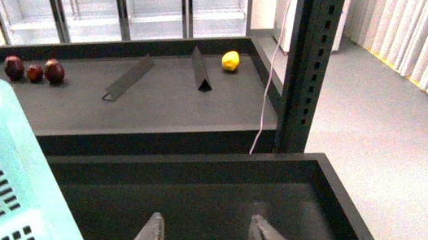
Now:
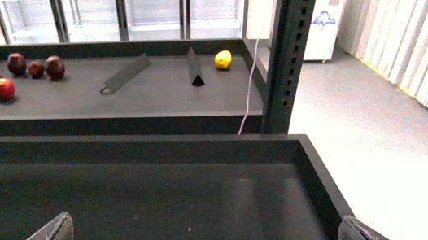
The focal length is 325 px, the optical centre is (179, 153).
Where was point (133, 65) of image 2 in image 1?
[136, 67]
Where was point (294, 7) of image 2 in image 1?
[316, 21]
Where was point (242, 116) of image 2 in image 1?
[256, 132]
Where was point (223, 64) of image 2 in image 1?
[230, 66]
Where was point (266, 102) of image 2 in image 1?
[281, 118]
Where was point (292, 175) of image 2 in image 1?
[309, 197]
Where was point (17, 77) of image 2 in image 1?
[14, 82]
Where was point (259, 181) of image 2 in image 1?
[274, 204]
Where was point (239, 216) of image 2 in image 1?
out of view
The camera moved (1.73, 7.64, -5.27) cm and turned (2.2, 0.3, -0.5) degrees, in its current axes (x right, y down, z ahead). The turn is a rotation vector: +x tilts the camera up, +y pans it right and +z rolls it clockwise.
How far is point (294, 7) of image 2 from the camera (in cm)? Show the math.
In image 1: (316, 21)
Lens distortion: small
Without the rotation = (316, 21) rotated by (-2.2, -0.3, 0.5) degrees = (313, 37)
Parallax in y = 37 - 7 = 30 px
Pixels from centre = 37 - 153 = -116 px
Depth = (focal length · move down - pixels from centre · move ahead) / parallax = (325 · 7.64 - (-116) · (-5.27)) / 30 = (2483 - 611.32) / 30 = 1871.68 / 30 = 62.4 cm
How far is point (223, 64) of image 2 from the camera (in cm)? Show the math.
In image 1: (230, 66)
Lens distortion: small
Without the rotation = (230, 66) rotated by (-2.2, -0.3, 0.5) degrees = (228, 80)
Parallax in y = 80 - 64 = 16 px
Pixels from centre = 80 - 153 = -73 px
Depth = (focal length · move down - pixels from centre · move ahead) / parallax = (325 · 7.64 - (-73) · (-5.27)) / 16 = (2483 - 384.71) / 16 = 2098.29 / 16 = 131.1 cm
